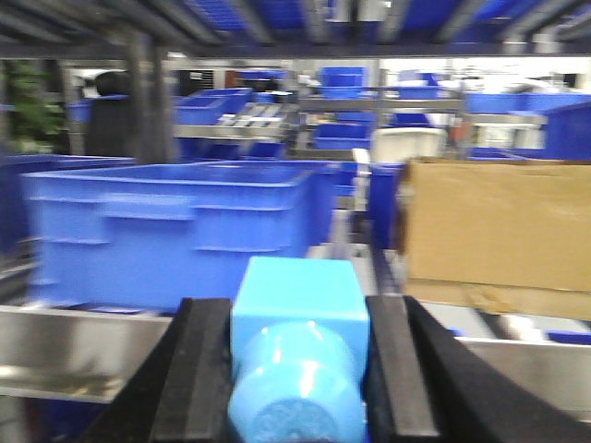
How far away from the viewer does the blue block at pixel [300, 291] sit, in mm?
Somewhere near 108 millimetres.

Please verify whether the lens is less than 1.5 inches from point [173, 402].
no

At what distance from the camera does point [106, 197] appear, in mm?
536 millimetres from the camera.

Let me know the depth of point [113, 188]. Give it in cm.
Depth: 53.0 centimetres.

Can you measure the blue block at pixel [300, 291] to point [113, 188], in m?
Just about 0.474 metres.

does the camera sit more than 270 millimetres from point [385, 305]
no

